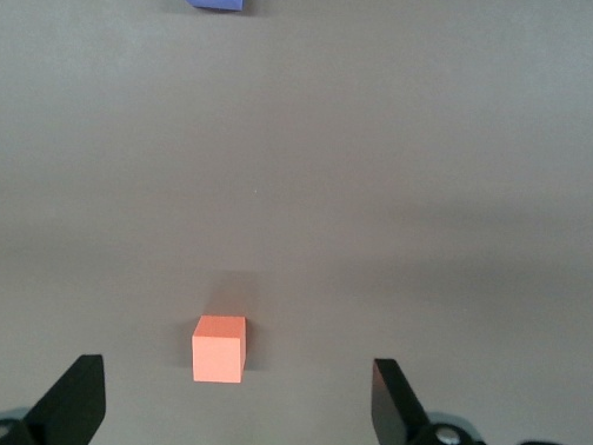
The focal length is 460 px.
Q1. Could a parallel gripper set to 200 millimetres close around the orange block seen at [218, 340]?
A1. yes

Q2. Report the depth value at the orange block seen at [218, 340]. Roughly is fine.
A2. 573 millimetres

